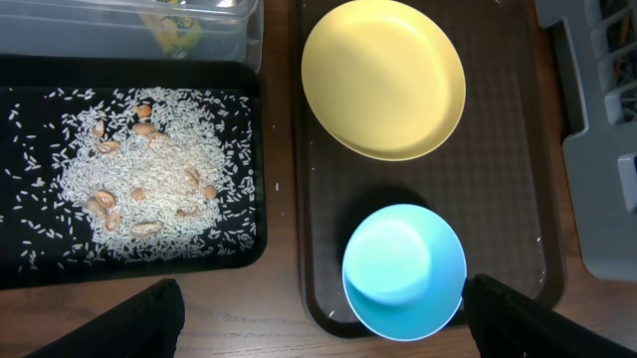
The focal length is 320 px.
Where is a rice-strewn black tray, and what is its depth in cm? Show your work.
Position in the image: (34, 76)
Edges: (133, 61), (133, 275)
Size in pixels = 275 - 61 = 214 px
Actual size ≈ 19.0 cm
Distance = focal length · actual size / size in pixels = 320 · 19.0 / 214 = 28.4 cm
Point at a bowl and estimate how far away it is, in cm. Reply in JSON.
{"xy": [403, 260], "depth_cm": 32.7}
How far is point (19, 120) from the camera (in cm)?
28.7
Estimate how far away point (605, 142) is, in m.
0.35
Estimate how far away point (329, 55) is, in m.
0.35
